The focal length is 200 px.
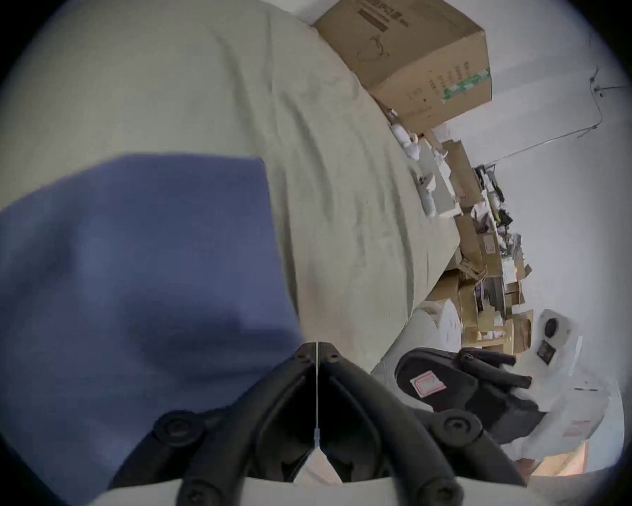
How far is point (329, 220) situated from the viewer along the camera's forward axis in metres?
0.194

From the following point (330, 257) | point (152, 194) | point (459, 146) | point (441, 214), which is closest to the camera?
point (152, 194)

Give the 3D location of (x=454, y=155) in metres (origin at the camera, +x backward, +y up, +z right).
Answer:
(-1.161, 0.731, 1.017)

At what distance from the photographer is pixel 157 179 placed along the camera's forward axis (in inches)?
3.85

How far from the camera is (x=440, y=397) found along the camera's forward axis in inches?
3.80

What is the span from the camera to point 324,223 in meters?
0.188

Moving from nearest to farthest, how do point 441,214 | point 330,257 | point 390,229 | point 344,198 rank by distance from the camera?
point 330,257, point 344,198, point 390,229, point 441,214

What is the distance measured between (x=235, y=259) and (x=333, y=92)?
1.225 feet

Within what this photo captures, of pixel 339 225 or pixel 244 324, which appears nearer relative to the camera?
pixel 244 324

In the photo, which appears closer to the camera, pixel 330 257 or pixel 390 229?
pixel 330 257

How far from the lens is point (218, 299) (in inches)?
4.24

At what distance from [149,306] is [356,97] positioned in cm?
54.1

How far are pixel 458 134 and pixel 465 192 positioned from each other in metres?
0.919

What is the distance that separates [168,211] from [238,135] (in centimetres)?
9.3

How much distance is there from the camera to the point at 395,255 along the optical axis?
26.9cm

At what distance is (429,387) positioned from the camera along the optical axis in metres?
0.102

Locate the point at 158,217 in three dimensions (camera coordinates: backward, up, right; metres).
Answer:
(-0.095, 0.022, -0.093)

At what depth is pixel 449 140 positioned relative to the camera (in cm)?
114.3

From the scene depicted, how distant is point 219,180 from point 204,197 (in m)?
0.019

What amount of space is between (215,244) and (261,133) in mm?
119

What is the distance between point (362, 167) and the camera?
276 mm

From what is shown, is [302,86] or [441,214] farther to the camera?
[441,214]

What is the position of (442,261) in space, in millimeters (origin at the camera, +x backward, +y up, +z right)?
(-451, -19, 321)
